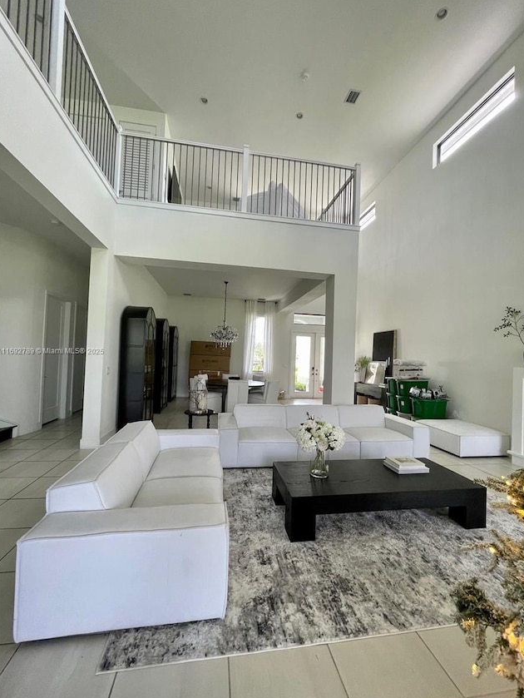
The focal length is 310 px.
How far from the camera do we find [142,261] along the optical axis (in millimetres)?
4667

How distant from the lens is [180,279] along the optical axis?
6907 millimetres

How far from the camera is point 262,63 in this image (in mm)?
4917

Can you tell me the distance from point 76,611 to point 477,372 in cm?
557

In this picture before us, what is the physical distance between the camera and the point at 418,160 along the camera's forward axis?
6559 millimetres

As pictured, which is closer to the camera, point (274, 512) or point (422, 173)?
point (274, 512)

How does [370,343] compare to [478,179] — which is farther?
[370,343]

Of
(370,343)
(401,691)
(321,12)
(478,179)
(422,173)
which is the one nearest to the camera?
(401,691)

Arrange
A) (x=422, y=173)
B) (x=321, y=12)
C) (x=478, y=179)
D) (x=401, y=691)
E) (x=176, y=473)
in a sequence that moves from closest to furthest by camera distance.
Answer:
(x=401, y=691) → (x=176, y=473) → (x=321, y=12) → (x=478, y=179) → (x=422, y=173)

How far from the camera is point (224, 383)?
621 centimetres

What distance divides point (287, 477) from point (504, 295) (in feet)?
14.0

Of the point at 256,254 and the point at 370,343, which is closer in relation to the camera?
the point at 256,254

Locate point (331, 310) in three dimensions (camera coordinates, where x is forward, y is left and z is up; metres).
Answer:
(5.11, -1.14, 0.63)

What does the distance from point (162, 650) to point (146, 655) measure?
0.06 m

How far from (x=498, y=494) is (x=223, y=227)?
4659mm

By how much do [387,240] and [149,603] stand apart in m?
8.23

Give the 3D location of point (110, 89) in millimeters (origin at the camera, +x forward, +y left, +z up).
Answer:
(5552, 2700, 4612)

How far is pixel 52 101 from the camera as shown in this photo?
260cm

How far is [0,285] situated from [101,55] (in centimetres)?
397

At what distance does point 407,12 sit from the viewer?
414 cm

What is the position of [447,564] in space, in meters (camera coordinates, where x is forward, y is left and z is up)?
(1.94, -1.16, -1.35)

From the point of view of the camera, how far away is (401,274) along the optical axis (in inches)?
280

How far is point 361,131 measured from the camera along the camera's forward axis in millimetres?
6313
